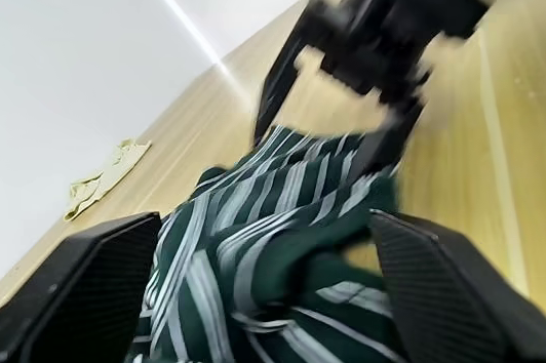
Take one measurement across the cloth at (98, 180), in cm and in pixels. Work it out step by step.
Physical size ≈ 20.0 cm
Edge pixels: (68, 206), (141, 145)
Apparent size = √((141 − 68)² + (206 − 145)²) = 95 px
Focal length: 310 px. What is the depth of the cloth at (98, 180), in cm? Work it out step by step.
Depth = focal length × physical size / apparent size = 310 × 20.0 / 95 = 65.3 cm
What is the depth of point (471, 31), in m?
0.179
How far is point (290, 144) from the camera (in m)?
0.291
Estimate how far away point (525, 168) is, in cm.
15.4
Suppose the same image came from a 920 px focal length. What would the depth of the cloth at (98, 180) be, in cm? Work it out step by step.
Depth = focal length × physical size / apparent size = 920 × 20.0 / 95 = 193.7 cm
